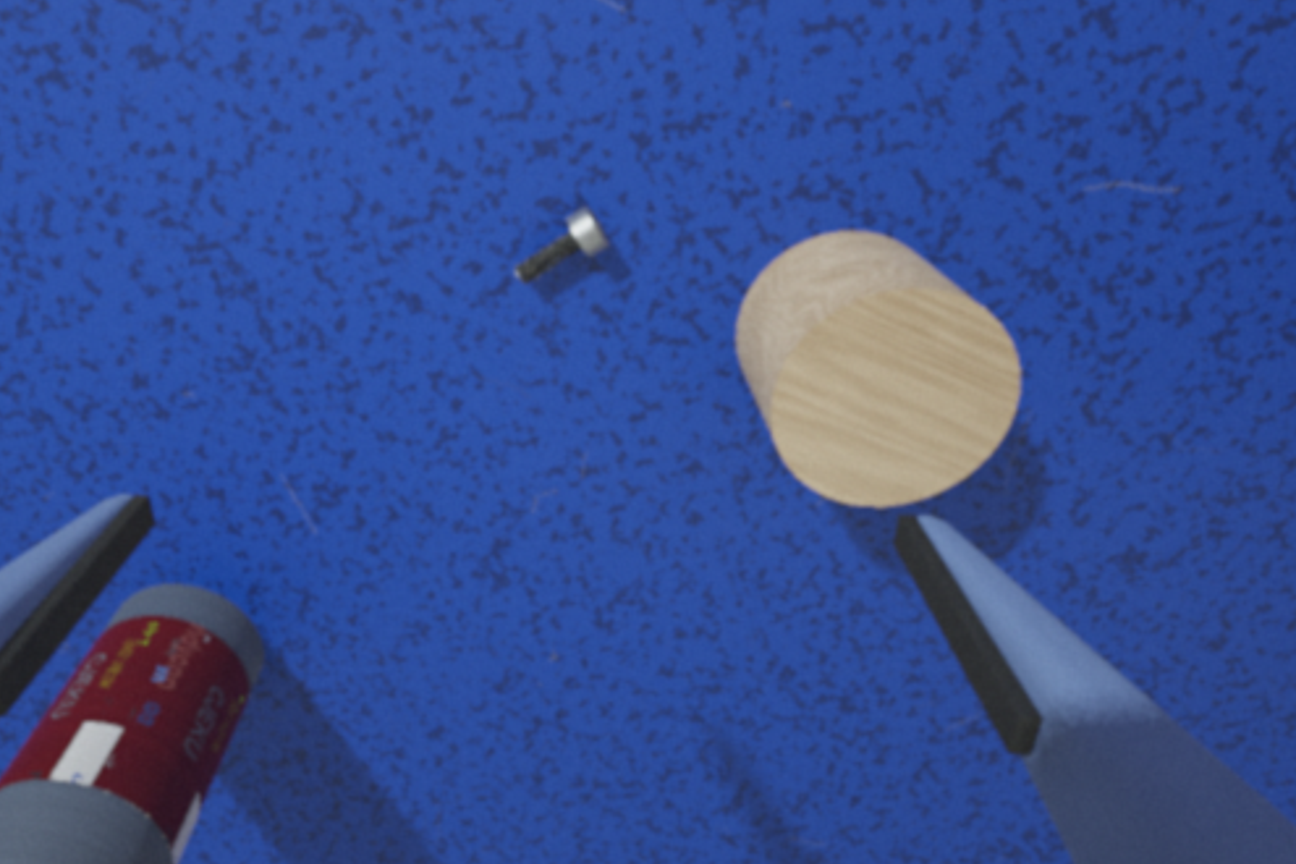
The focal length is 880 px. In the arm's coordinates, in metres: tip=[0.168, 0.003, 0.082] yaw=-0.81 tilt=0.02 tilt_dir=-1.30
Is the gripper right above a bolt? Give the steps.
Bolt: at (566, 247)
Going straight down, the gripper lands at: (542, 228)
Error right in the image ~ 0.006 m
Error up in the image ~ -0.002 m
Image right, in the arm's axes = (cos(yaw), sin(yaw)) = (cos(-0.81), sin(-0.81)) = (0.689, -0.724)
Image up, in the arm's axes = (-sin(yaw), cos(yaw)) = (0.724, 0.689)
Move = error right * image right + error up * image up = 0.006 * (0.689, -0.724) + (-0.002) * (0.724, 0.689) = (0.003, -0.006) m
Target = tip + move = (0.168, 0.003) + (0.003, -0.006) = (0.171, -0.003) m
Distance to move = sqrt(0.003**2 + (-0.006)**2) = 0.007 m
Lined up (within 0.02 m)? 0.007 < 0.02, so yes
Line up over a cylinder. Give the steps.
Cylinder: at (875, 370)
Going straight down, the gripper lands at: (542, 228)
Error right in the image ~ 0.073 m
Error up in the image ~ -0.019 m
Image right, in the arm's axes = (cos(yaw), sin(yaw)) = (cos(-0.81), sin(-0.81)) = (0.689, -0.724)
Image up, in the arm's axes = (-sin(yaw), cos(yaw)) = (0.724, 0.689)
Move = error right * image right + error up * image up = 0.073 * (0.689, -0.724) + (-0.019) * (0.724, 0.689) = (0.037, -0.066) m
Target = tip + move = (0.168, 0.003) + (0.037, -0.066) = (0.205, -0.063) m
Distance to move = sqrt(0.037**2 + (-0.066)**2) = 0.076 m
Lined up before the move (within 0.02 m)? 0.076 >= 0.02, so no
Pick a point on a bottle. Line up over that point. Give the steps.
Bottle: at (87, 815)
Going straight down, the gripper lands at: (542, 228)
Error right in the image ~ -0.103 m
Error up in the image ~ -0.117 m
Image right, in the arm's axes = (cos(yaw), sin(yaw)) = (cos(-0.81), sin(-0.81)) = (0.689, -0.724)
Image up, in the arm's axes = (-sin(yaw), cos(yaw)) = (0.724, 0.689)
Move = error right * image right + error up * image up = -0.103 * (0.689, -0.724) + (-0.117) * (0.724, 0.689) = (-0.156, -0.006) m
Target = tip + move = (0.168, 0.003) + (-0.156, -0.006) = (0.012, -0.003) m
Distance to move = sqrt((-0.156)**2 + (-0.006)**2) = 0.156 m
Lined up before the move (within 0.02 m)? 0.156 >= 0.02, so no
